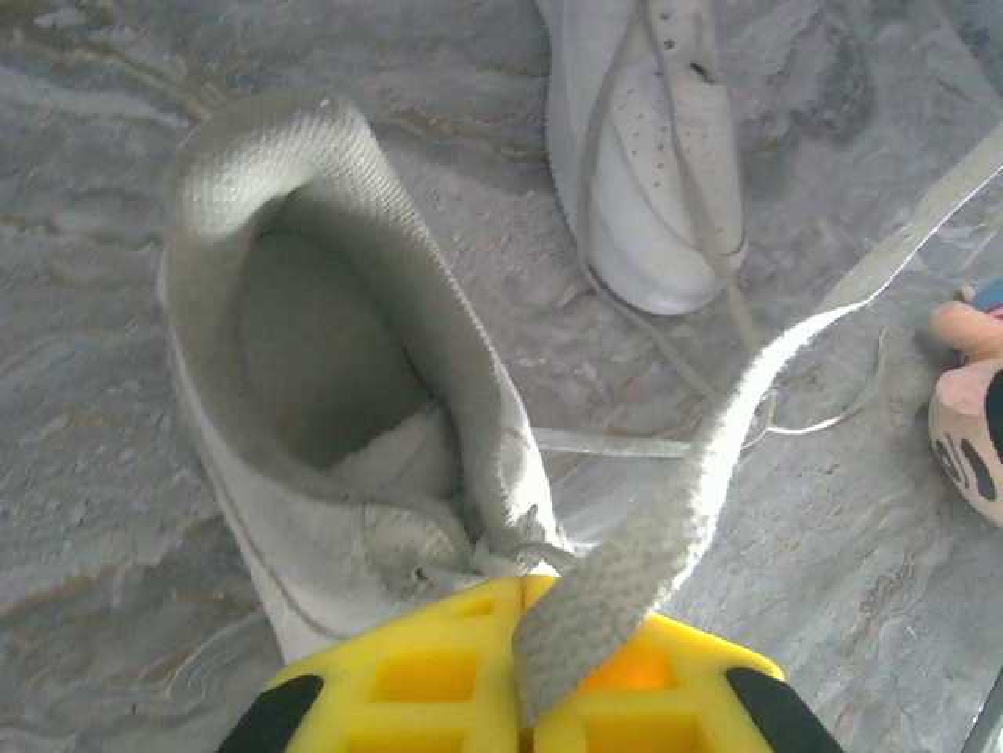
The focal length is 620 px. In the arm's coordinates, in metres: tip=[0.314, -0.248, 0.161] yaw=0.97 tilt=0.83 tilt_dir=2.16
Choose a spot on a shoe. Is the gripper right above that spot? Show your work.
Shoe: at (643, 148)
Going straight down, the gripper lands at: (517, 609)
Offset right in the picture ≈ 0.091 m
Offset up in the picture ≈ 0.173 m
Picture right, in the arm's axes = (cos(yaw), sin(yaw)) = (cos(0.97), sin(0.97)) = (0.565, 0.825)
Picture up, in the arm's axes = (-sin(yaw), cos(yaw)) = (-0.825, 0.565)
Move = offset right × picture right + offset up × picture up = 0.091 × (0.565, 0.825) + 0.173 × (-0.825, 0.565) = (-0.091, 0.173) m
New position = tip + move = (0.314, -0.248) + (-0.091, 0.173) = (0.223, -0.075) m
Length of the move = √((-0.091)² + 0.173²) = 0.195 m
Lined up (within 0.02 m)? 0.195 ≥ 0.02, so no
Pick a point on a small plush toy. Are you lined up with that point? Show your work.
Small plush toy: at (966, 407)
Going straight down, the gripper lands at: (517, 609)
Offset right in the picture ≈ 0.279 m
Offset up in the picture ≈ 0.083 m
Picture right, in the arm's axes = (cos(yaw), sin(yaw)) = (cos(0.97), sin(0.97)) = (0.565, 0.825)
Picture up, in the arm's axes = (-sin(yaw), cos(yaw)) = (-0.825, 0.565)
Move = offset right × picture right + offset up × picture up = 0.279 × (0.565, 0.825) + 0.083 × (-0.825, 0.565) = (0.089, 0.277) m
New position = tip + move = (0.314, -0.248) + (0.089, 0.277) = (0.403, 0.029) m
Length of the move = √(0.089² + 0.277²) = 0.291 m
Lined up (within 0.02 m)? 0.291 ≥ 0.02, so no
